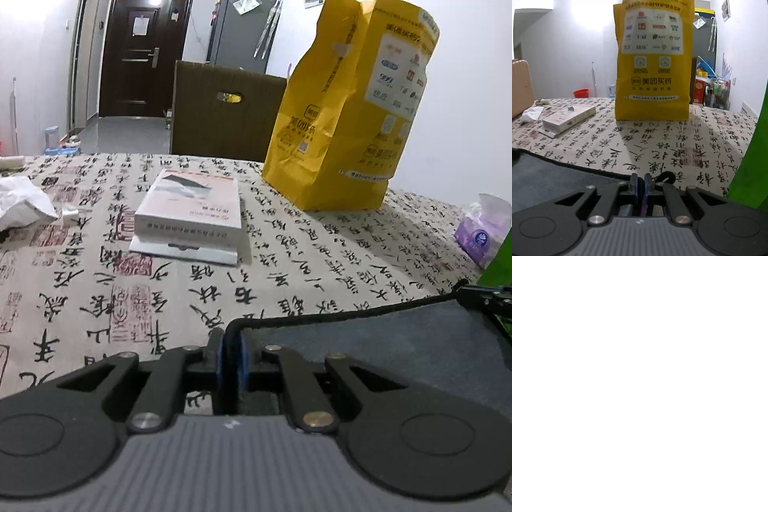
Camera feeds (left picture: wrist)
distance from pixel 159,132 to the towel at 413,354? Pixel 159,132 and the towel at 413,354 sit about 3.696 metres from each other.
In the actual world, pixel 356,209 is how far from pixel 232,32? The 3D distance between pixel 356,209 and pixel 232,32 comes to 2.681 metres.
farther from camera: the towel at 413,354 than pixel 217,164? No.
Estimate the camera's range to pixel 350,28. The camera sees pixel 350,28 at a depth of 0.259 metres.
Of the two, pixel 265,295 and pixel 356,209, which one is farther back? Between pixel 265,295 and pixel 356,209, the greater distance from the camera belongs to pixel 356,209.
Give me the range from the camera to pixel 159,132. Measured from the camera, pixel 159,132 is 3.265 metres away.
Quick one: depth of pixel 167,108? The estimated depth of pixel 167,108 from the camera is 3.749 metres.
